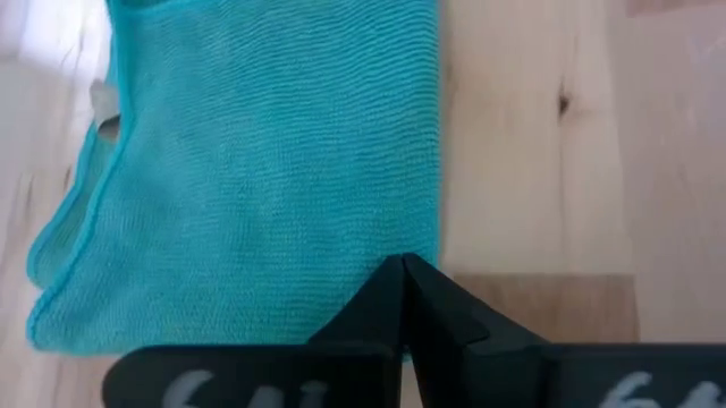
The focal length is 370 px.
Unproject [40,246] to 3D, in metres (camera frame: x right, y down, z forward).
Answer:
(-0.133, 0.016, 0.149)

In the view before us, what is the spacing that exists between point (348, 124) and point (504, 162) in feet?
0.16

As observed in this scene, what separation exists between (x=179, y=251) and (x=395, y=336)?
0.325 ft

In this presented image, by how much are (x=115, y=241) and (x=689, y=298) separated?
18.1cm

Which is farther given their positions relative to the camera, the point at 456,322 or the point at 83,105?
the point at 83,105

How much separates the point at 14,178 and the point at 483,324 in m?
0.24

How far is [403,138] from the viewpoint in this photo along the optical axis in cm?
11.4

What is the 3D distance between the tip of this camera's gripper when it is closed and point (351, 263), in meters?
0.01

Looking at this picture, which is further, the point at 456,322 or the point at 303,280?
the point at 303,280

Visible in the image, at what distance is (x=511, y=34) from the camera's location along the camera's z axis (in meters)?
0.12

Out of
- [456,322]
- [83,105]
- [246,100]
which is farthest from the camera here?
[83,105]

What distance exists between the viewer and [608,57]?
105 millimetres

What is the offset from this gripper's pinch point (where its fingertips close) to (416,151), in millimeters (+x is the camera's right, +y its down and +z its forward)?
(5, -36, 3)

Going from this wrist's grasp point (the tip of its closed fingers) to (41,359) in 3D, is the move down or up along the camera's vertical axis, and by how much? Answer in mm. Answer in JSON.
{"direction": "down", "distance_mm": 47}

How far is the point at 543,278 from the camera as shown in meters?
0.10

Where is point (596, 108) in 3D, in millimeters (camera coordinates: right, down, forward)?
(65, -28, 103)

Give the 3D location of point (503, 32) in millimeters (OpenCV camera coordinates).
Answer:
(44, -56, 116)

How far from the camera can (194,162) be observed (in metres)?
0.14

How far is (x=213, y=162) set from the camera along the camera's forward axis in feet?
0.44

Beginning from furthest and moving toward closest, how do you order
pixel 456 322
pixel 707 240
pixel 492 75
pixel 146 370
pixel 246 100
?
pixel 246 100 > pixel 492 75 > pixel 707 240 > pixel 456 322 > pixel 146 370

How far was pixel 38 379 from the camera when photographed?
15.6cm

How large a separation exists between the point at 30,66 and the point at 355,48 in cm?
19.7

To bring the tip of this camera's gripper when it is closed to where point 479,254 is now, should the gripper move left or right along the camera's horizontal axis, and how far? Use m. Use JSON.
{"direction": "right", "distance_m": 0.023}

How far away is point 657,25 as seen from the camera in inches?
4.01

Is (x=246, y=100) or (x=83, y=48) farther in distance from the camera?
(x=83, y=48)

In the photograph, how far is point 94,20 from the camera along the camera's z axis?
0.19 m

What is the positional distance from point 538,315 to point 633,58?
0.08 meters
